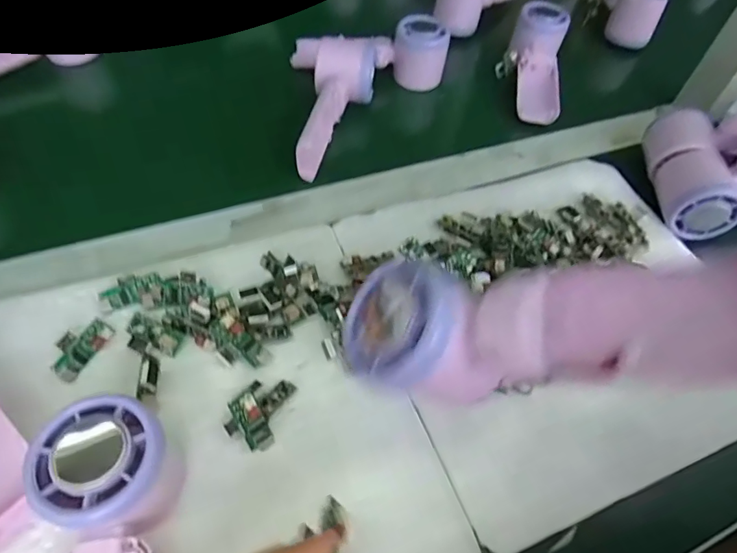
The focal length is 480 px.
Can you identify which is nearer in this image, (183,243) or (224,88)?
(183,243)

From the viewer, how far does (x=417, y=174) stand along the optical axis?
1.371 ft

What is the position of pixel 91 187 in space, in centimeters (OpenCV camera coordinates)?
(-45.7, -14.7, 78.8)

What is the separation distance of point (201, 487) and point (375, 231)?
210mm

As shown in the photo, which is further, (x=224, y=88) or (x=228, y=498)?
(x=224, y=88)

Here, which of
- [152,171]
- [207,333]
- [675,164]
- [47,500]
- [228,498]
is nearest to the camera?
[47,500]

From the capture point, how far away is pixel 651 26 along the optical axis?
570mm

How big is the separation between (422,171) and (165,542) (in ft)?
1.07

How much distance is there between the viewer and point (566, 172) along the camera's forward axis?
16.76 inches

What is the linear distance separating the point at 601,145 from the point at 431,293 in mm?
381

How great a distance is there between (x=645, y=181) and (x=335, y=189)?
0.28 meters

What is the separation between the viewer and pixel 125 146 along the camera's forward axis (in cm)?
81.7

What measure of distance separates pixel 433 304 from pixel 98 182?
792 mm

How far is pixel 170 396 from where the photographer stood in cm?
28.1

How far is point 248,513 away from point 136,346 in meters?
0.12

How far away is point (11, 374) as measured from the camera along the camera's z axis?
275mm

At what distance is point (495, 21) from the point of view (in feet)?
2.58

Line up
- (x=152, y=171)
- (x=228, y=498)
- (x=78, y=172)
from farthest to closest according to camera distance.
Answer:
(x=152, y=171) → (x=78, y=172) → (x=228, y=498)

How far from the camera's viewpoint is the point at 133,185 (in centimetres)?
83.5

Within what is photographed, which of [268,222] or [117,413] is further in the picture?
[268,222]

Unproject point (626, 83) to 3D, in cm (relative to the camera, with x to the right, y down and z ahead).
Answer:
(32.6, -24.4, 59.9)

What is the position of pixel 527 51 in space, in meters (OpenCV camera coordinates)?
(0.171, -0.242, 0.510)

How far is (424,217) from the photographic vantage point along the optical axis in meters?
0.38
